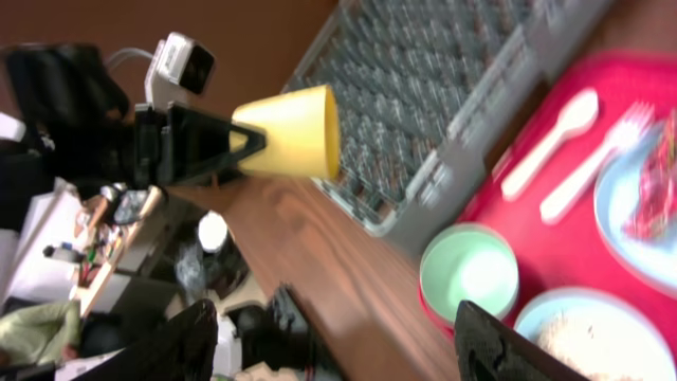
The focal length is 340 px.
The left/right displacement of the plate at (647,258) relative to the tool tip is 31 centimeters right.
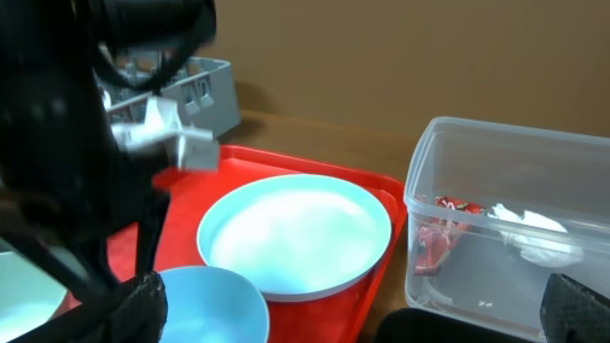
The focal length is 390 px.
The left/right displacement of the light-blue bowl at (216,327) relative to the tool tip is 10 centimeters left.
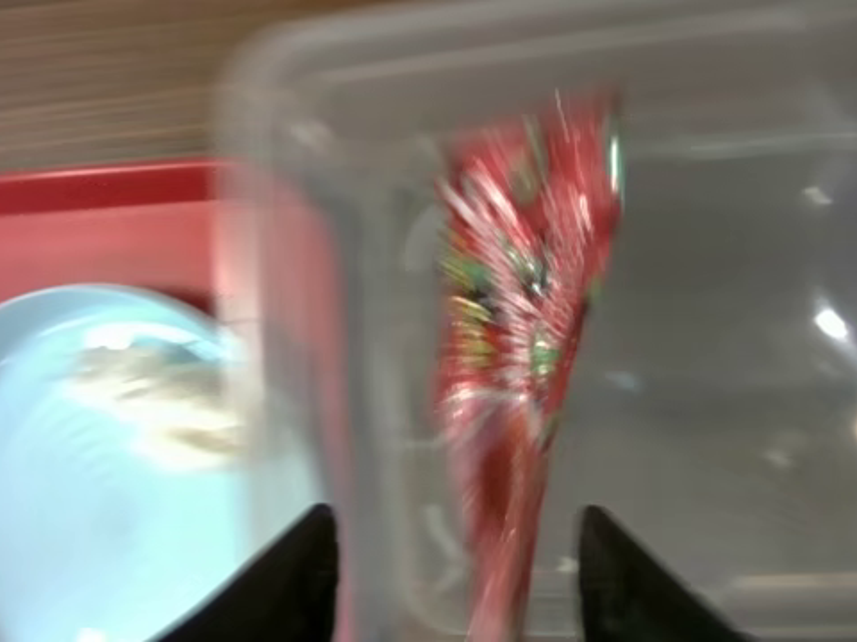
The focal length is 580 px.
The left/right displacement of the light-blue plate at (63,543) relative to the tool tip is 16 centimeters left.
